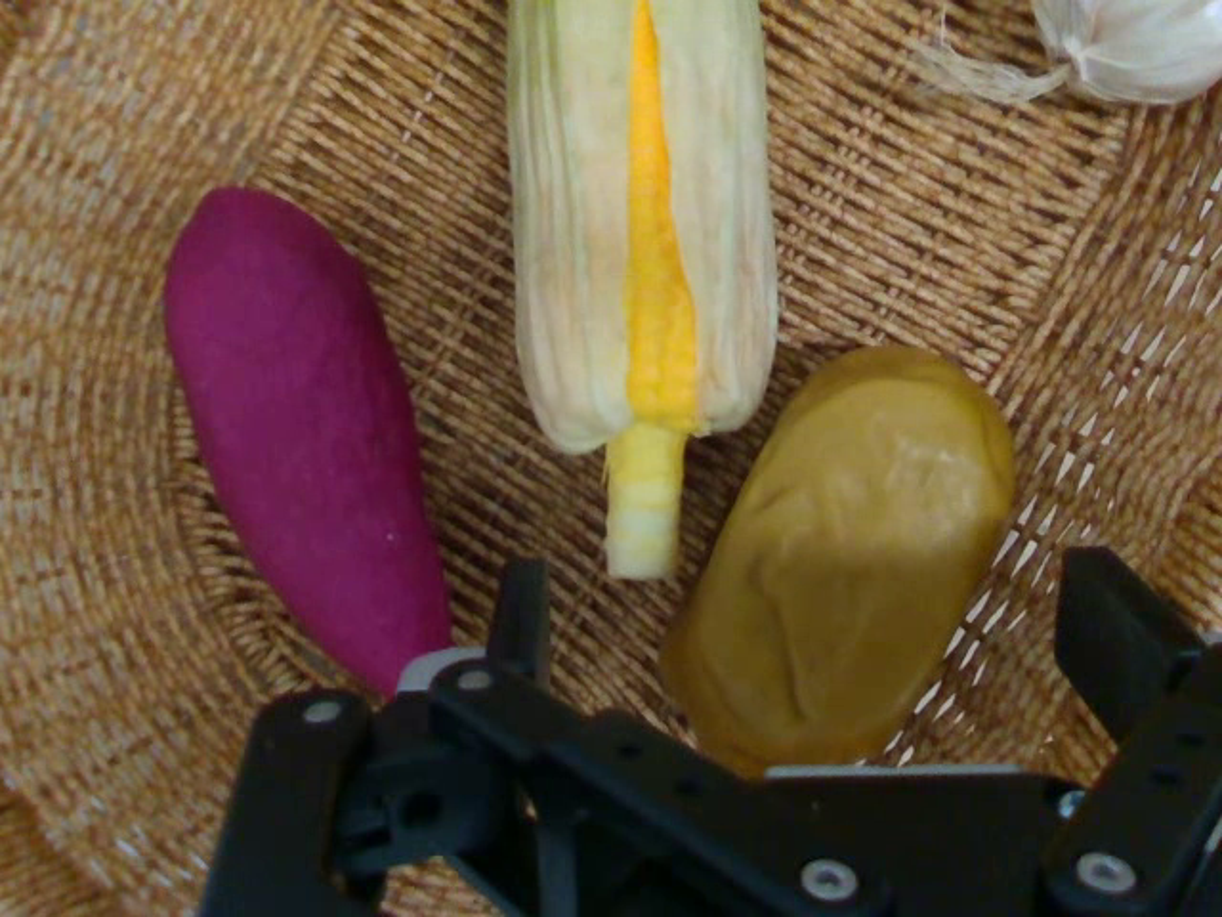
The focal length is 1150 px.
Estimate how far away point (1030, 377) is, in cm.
25.7
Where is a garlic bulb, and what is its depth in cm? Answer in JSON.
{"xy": [1127, 39], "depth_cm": 22.2}
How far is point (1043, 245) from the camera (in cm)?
26.0
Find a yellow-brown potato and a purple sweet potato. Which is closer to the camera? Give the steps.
Yellow-brown potato: pixel (860, 554), depth: about 21.0 cm
Purple sweet potato: pixel (308, 440), depth: about 23.6 cm
Depths: 21.0 < 23.6
Answer: yellow-brown potato
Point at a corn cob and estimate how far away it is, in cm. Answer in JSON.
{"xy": [640, 230], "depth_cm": 22.2}
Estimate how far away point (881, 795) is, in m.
0.115
